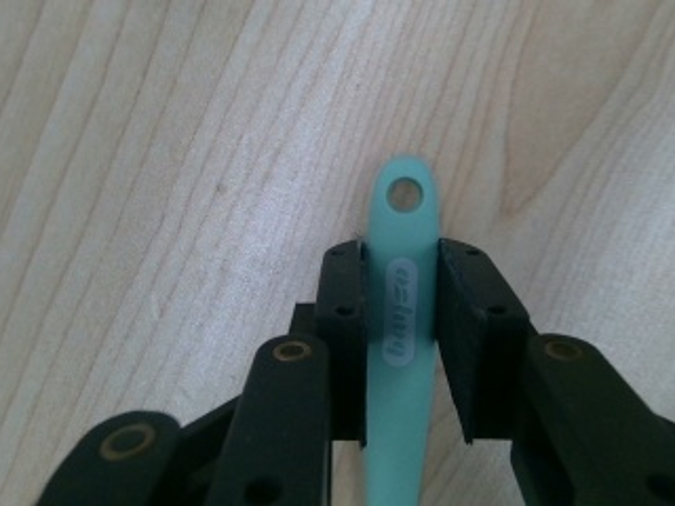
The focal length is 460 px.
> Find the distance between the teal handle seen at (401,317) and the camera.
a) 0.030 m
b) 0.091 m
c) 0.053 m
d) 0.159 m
b)
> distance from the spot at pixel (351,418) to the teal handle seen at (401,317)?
0.023 m
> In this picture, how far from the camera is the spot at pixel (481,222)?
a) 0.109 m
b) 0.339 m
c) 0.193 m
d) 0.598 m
a)
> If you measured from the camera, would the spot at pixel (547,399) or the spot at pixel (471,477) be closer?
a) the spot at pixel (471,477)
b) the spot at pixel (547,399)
b)
